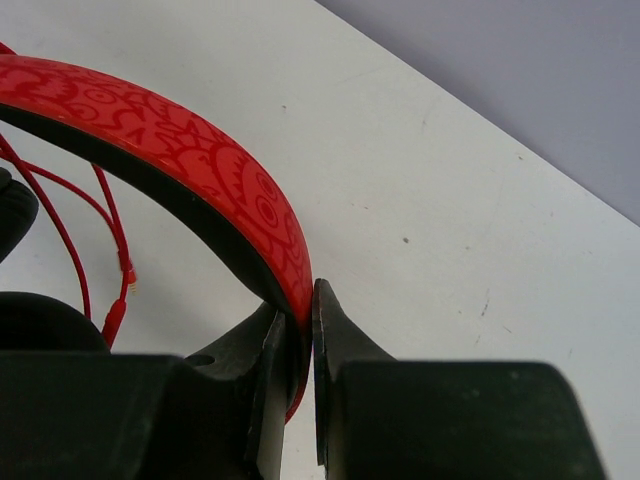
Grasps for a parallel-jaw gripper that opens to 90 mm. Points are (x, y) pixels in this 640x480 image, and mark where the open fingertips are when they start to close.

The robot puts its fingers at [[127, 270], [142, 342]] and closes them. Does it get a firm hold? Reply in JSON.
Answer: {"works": false, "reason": "slips"}

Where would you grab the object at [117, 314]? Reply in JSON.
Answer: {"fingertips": [[93, 345], [149, 271]]}

